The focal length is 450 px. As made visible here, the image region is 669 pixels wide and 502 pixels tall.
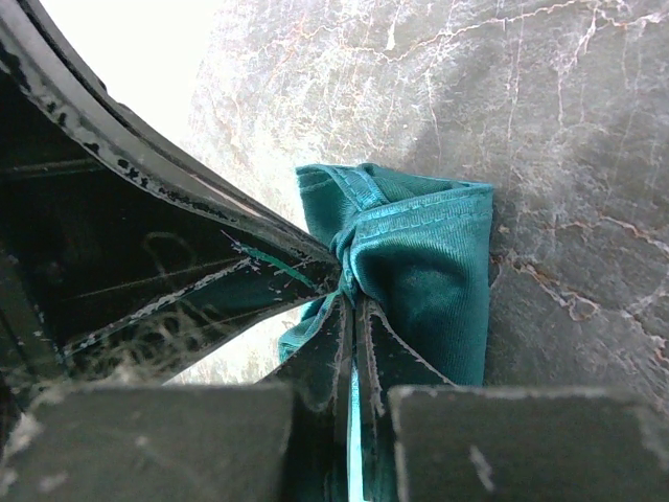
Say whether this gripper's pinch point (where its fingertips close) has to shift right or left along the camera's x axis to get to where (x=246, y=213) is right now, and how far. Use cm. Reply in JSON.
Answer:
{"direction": "left", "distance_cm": 2.9}

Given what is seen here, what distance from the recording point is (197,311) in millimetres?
120

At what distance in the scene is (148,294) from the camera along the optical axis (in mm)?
108

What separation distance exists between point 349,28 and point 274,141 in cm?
7.5

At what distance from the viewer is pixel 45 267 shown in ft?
0.298

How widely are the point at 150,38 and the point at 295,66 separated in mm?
258

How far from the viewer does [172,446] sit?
32 millimetres

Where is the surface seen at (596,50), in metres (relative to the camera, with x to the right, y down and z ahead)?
(0.060, -0.046, 0.100)

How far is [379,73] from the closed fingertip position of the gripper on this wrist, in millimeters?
87

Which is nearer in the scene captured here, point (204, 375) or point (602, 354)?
point (602, 354)

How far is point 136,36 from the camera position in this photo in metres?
0.413

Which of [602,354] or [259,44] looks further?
[259,44]

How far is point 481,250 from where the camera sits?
109 millimetres

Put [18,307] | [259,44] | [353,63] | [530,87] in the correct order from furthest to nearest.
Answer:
[259,44] > [353,63] > [530,87] > [18,307]

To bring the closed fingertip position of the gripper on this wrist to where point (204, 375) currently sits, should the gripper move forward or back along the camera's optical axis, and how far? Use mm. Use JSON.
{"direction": "forward", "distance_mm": 158}

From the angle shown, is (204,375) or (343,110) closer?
(343,110)

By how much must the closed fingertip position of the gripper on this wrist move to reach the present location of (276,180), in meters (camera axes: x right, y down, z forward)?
(-0.037, -0.054, 0.088)

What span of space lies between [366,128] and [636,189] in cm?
10.3

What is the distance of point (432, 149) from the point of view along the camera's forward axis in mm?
143

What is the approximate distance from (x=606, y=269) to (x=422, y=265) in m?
0.041

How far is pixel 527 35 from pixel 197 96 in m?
0.312

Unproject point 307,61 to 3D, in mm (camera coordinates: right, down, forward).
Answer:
(-13, -91, 218)

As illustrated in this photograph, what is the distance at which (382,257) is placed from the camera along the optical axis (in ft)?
0.386

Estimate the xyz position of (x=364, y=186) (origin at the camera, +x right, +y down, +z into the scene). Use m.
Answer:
(0.008, -0.018, 0.126)

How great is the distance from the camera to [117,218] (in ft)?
0.304

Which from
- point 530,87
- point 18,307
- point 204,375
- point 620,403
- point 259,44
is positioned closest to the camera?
point 620,403

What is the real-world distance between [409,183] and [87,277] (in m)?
0.082
